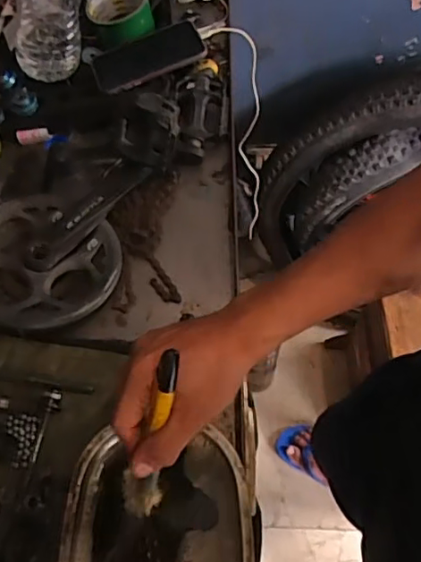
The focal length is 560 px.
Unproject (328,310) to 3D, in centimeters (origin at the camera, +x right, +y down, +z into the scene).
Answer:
(9.0, 2.0, 44.3)

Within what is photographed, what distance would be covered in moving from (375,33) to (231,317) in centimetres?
87.2

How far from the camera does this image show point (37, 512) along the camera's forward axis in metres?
0.518

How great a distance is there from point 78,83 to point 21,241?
241mm

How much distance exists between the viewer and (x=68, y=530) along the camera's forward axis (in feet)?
1.610

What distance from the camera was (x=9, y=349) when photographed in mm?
593

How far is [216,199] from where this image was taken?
2.237 ft

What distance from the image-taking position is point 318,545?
1.287 metres

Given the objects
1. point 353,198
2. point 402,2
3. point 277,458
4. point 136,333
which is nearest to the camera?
point 136,333

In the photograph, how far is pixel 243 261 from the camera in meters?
1.581

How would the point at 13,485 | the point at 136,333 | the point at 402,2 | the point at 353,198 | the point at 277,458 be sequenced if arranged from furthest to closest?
the point at 277,458 → the point at 353,198 → the point at 402,2 → the point at 136,333 → the point at 13,485

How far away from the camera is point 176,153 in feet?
2.241

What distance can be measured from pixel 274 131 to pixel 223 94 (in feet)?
2.002

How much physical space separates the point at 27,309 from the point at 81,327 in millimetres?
64

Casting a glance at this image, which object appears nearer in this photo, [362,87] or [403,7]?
[403,7]

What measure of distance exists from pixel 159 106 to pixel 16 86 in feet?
0.842

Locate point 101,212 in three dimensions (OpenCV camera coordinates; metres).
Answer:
(-0.129, -0.081, 0.643)

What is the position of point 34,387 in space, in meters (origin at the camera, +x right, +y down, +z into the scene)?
(-0.179, 0.106, 0.573)

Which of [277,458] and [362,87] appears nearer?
[362,87]

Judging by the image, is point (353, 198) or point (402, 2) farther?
point (353, 198)

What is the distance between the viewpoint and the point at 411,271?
44.3 cm

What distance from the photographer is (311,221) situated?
4.106ft

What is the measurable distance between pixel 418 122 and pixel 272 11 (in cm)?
35.1
